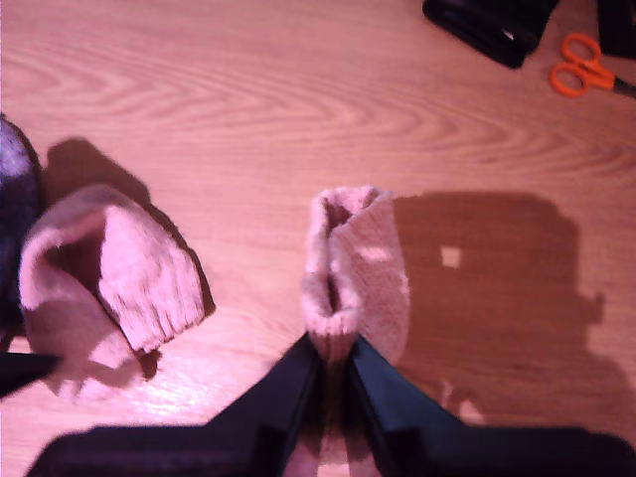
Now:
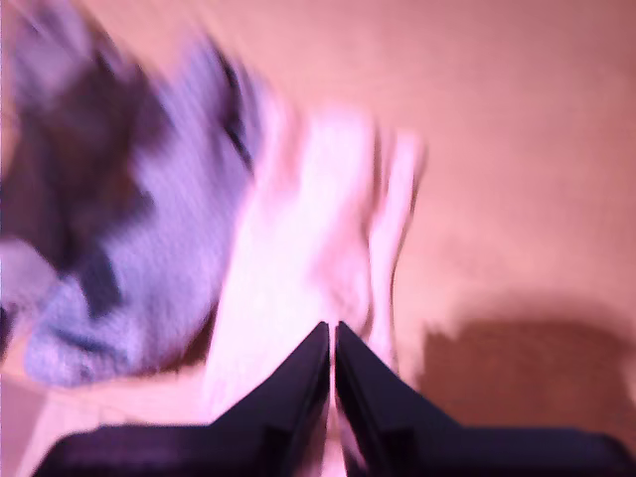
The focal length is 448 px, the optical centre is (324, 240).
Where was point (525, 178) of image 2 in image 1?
[274, 209]
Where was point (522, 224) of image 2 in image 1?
[271, 251]
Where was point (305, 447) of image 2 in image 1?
on the gripper
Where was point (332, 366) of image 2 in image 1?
on the gripper
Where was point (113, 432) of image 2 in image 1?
on the gripper
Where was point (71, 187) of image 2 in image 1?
out of view
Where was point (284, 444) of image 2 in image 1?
on the gripper
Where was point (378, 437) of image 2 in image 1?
on the gripper
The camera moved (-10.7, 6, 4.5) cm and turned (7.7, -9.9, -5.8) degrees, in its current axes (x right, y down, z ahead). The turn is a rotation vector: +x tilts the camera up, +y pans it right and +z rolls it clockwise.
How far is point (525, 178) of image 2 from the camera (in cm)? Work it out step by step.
In image 1: (274, 209)
Lens distortion: small
Corrected for the turn = (274, 209) rotated by (-7.7, 9.9, 5.8) degrees = (352, 268)
Disparity in x = 352 - 525 = -173 px
Pixels from centre = 352 - 324 = 28 px
Depth = (focal length × move right - pixels from centre × move ahead) / disparity = (448 × (-10.7) - 28 × 4.5) / (-173) = (-4793.6 - 126) / (-173) = -4919.6 / (-173) = 28.4 cm
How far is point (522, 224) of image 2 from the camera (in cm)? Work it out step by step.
In image 1: (271, 251)
Lens distortion: small
Corrected for the turn = (271, 251) rotated by (-7.7, 9.9, 5.8) degrees = (345, 310)
Disparity in x = 345 - 522 = -177 px
Pixels from centre = 345 - 324 = 21 px
Depth = (focal length × move right - pixels from centre × move ahead) / disparity = (448 × (-10.7) - 21 × 4.5) / (-177) = (-4793.6 - 94.5) / (-177) = -4888.1 / (-177) = 27.6 cm
